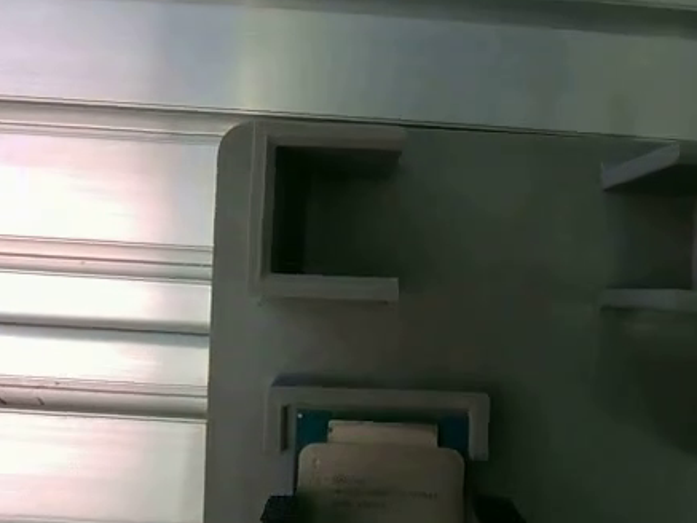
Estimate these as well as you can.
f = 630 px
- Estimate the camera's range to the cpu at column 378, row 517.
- Close to 6.1 inches.
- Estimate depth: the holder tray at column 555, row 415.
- It's about 6.9 inches away.
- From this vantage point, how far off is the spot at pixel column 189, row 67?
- Approximately 7.1 inches.
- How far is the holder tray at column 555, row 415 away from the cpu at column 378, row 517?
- About 2.3 inches apart.
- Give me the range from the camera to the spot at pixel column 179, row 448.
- Roughly 7.0 inches.
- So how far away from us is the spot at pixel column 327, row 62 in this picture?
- Roughly 7.1 inches from the viewpoint.
